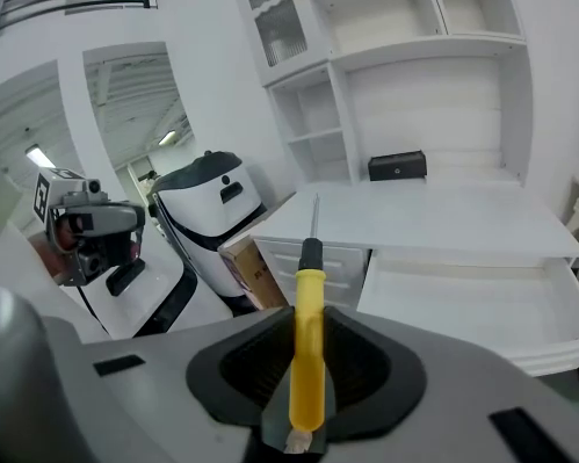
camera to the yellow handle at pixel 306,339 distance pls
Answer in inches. 4.1 in
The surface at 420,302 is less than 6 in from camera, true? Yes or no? no
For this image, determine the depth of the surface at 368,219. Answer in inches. 18.3 in
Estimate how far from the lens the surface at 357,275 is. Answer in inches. 18.2 in
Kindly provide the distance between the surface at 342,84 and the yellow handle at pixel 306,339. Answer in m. 0.801 m
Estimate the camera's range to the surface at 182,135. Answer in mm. 4431 mm
